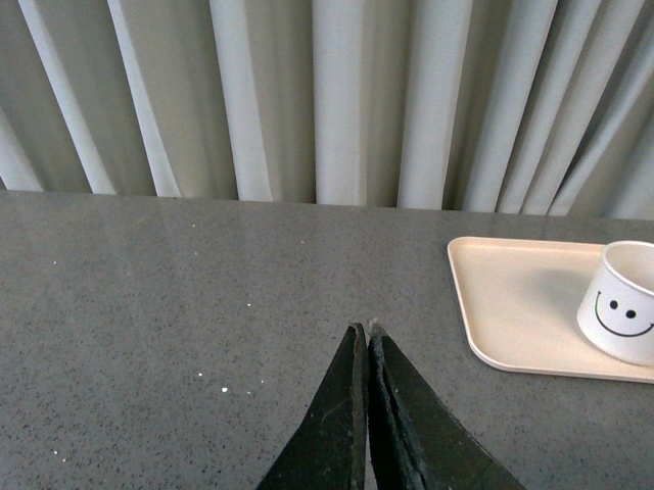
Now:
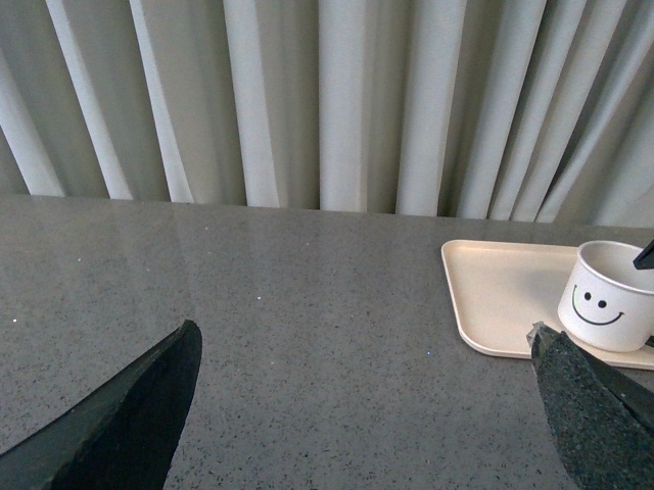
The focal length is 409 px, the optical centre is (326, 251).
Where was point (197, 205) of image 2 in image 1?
[184, 200]
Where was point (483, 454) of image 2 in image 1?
out of view
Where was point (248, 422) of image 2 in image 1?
[234, 453]
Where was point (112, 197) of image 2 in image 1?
[94, 191]
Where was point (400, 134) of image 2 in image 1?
[401, 121]
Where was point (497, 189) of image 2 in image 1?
[506, 180]
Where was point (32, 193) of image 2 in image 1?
[8, 188]
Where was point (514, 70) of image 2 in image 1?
[529, 50]
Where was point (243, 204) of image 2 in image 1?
[234, 198]
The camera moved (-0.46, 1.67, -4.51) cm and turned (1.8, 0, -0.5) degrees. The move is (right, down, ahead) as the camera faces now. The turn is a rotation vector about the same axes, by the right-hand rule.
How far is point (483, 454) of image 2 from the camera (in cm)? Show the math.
Same point in image 1: out of view, so can't triangulate
Depth by eye ≈ 32.6 cm
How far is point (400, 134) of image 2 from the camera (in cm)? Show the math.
Same point in image 1: (401, 121)
Lens distortion: small
Corrected for the turn = (401, 121) rotated by (-1.8, 0, 0.5) degrees = (401, 136)
Shift in y = 136 - 134 = 2 px, too small to triangulate
Depth by eye ≈ 65.9 cm
